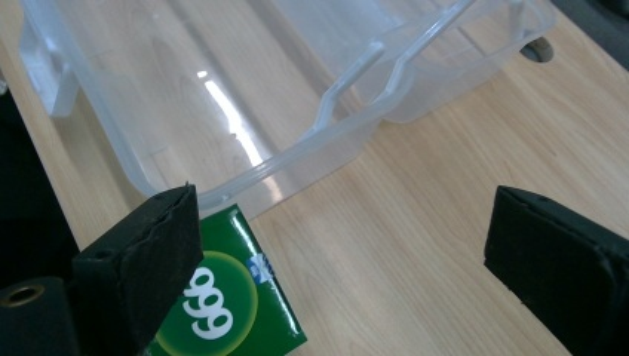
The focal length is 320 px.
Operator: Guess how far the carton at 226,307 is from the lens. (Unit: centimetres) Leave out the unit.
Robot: 16.6
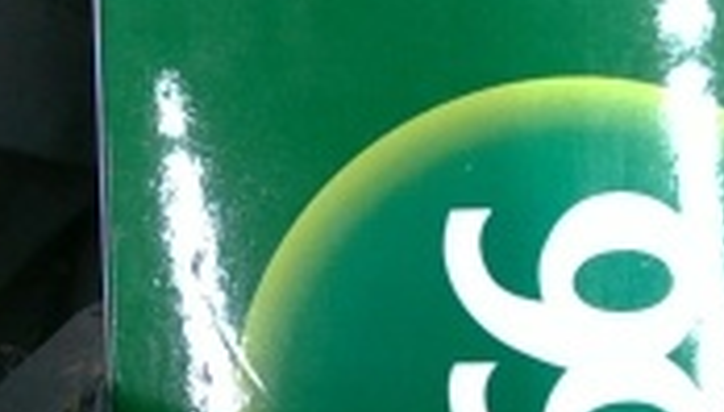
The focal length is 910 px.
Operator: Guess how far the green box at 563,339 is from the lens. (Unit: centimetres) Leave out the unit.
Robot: 6.6
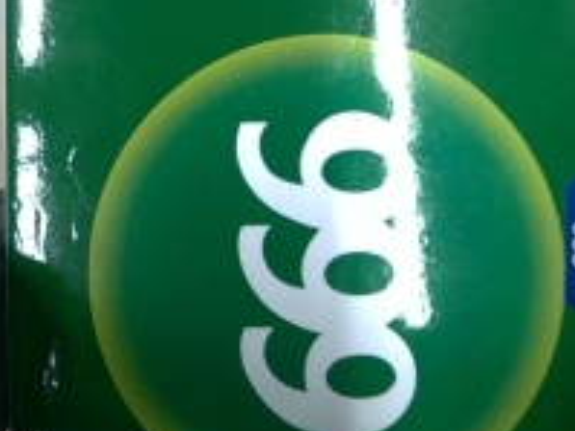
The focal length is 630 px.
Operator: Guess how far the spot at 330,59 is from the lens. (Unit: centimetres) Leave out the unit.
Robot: 6.6
